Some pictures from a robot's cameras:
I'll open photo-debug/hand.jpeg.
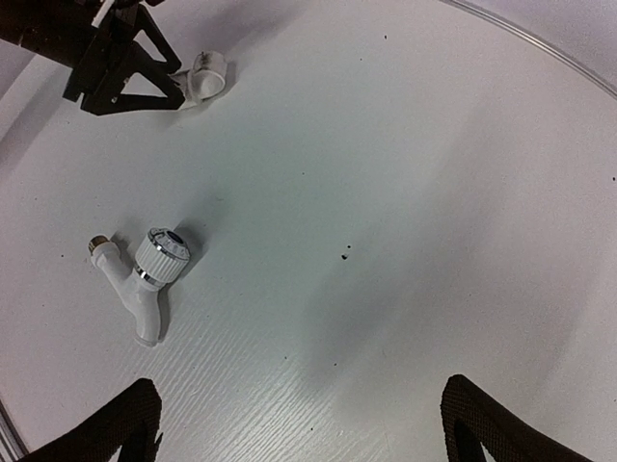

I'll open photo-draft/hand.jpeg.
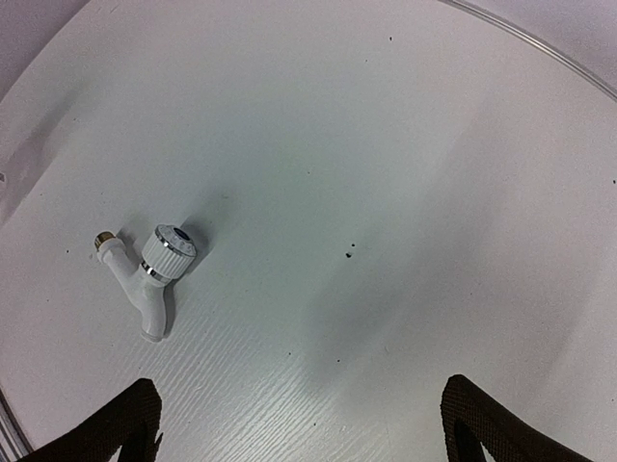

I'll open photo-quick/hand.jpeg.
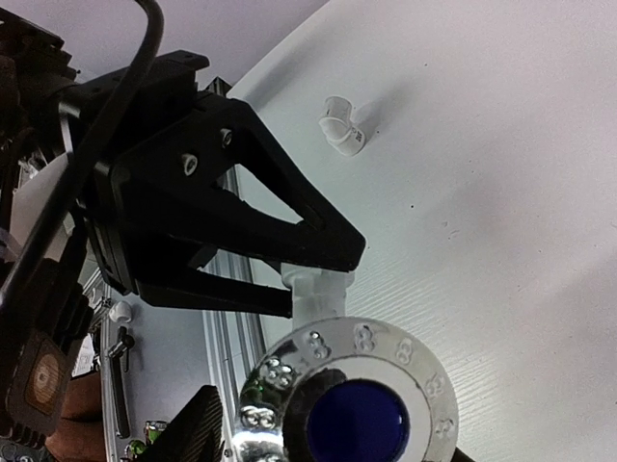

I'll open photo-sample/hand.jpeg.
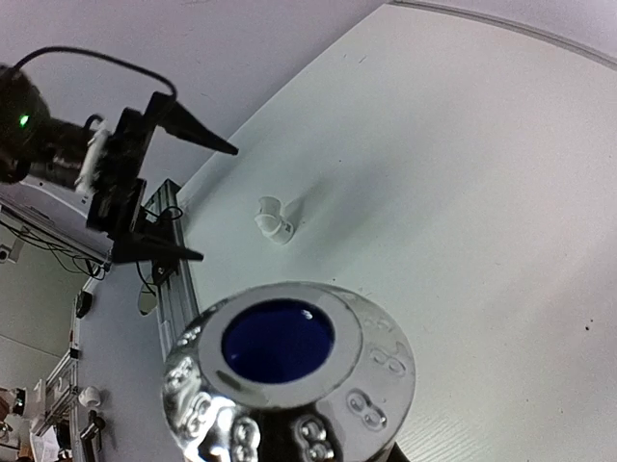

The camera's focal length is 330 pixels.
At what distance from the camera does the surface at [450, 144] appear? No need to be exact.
38cm
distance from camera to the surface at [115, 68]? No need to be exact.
57cm
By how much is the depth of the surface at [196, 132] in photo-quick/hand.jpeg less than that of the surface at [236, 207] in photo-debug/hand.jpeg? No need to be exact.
16cm
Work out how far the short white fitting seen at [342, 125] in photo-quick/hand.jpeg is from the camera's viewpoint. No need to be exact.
35cm
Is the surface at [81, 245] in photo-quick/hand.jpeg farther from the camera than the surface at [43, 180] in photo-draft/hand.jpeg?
No
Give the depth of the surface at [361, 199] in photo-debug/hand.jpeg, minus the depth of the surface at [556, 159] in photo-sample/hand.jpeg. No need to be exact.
-4cm
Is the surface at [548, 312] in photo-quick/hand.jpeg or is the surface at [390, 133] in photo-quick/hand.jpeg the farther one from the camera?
The surface at [390, 133] in photo-quick/hand.jpeg
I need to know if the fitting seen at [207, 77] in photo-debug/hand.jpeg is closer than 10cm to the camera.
No
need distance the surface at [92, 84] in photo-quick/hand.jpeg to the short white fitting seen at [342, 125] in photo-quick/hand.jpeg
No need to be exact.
30cm
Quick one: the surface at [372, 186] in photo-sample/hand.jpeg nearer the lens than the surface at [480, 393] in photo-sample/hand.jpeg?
No
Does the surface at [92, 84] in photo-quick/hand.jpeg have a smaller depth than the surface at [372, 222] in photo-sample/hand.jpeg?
Yes
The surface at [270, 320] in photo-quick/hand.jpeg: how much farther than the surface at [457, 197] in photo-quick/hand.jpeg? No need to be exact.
10cm
